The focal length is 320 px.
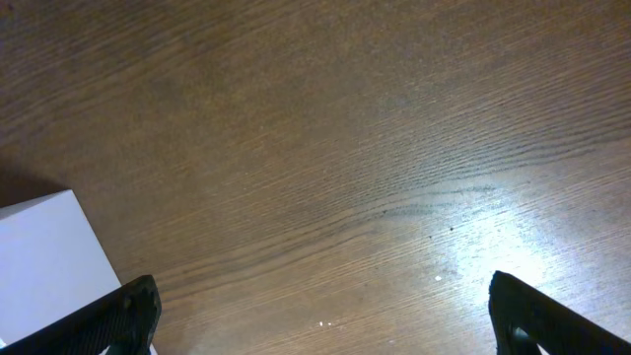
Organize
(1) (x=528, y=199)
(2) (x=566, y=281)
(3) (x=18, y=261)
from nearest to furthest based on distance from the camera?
(3) (x=18, y=261) → (1) (x=528, y=199) → (2) (x=566, y=281)

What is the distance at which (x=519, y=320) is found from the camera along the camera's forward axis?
0.263ft

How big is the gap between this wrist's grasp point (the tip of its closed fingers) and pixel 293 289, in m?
0.184

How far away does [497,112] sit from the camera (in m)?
0.228

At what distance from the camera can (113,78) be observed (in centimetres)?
22.1

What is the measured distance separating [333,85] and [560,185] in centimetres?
19.1

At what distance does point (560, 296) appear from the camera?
0.271 m

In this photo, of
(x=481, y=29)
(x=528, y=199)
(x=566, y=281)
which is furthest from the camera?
(x=566, y=281)

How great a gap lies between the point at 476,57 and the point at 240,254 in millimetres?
228

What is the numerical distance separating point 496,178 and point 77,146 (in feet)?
1.032

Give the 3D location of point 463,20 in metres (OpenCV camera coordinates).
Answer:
(0.101, -0.104, 0.212)

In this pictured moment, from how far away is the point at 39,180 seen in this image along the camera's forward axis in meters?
0.241

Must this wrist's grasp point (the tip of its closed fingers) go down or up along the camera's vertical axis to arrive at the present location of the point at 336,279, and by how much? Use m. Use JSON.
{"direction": "down", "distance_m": 0.051}

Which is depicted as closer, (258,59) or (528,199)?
(258,59)

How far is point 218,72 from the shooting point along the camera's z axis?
8.67 inches

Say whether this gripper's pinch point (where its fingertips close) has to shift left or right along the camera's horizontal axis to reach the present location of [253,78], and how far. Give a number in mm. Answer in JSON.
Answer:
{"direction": "left", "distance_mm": 41}

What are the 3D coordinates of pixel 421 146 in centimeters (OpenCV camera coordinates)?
(8.0, -2.2, 23.5)

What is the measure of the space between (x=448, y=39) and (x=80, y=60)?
0.252 m

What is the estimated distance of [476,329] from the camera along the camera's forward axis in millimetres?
281

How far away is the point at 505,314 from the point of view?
0.086 meters

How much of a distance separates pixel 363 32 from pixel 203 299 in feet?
0.802

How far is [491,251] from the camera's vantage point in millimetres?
259

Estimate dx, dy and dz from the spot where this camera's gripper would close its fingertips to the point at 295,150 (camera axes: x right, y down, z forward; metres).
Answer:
(-0.013, -0.054, 0.141)

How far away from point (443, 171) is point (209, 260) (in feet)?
0.648

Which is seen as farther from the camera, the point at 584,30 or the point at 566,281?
the point at 566,281

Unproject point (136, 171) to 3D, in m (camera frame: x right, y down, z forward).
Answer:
(-0.132, -0.004, 0.239)

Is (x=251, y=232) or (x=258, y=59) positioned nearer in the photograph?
(x=258, y=59)
